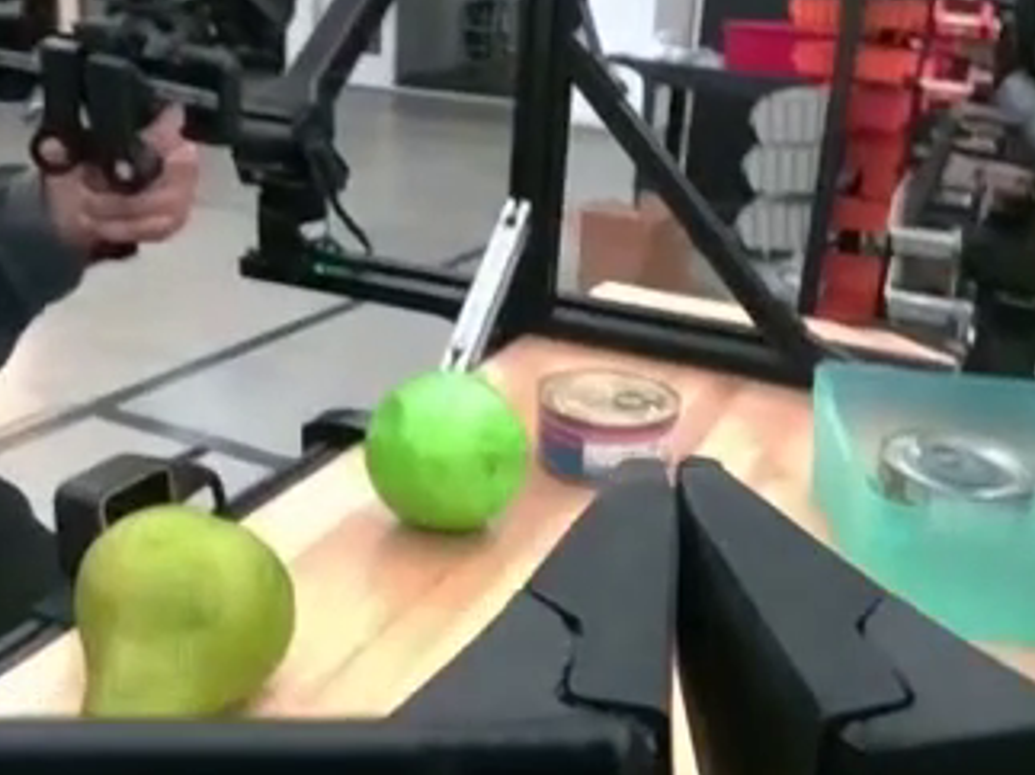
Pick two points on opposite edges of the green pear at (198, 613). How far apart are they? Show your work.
True size ≈ 7.5 cm
Endpoints: (75, 613), (293, 613)
Size in pixels = 293 − 75 = 218 px
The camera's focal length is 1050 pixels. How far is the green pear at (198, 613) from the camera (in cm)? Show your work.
Depth = focal length × true size ÷ size in pixels = 1050 × 7.5 ÷ 218 = 36.1 cm
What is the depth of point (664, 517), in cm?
8.9
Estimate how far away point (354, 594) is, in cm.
47.5
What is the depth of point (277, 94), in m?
0.88
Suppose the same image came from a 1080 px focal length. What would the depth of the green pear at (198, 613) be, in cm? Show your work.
Depth = focal length × true size ÷ size in pixels = 1080 × 7.5 ÷ 218 = 37.2 cm
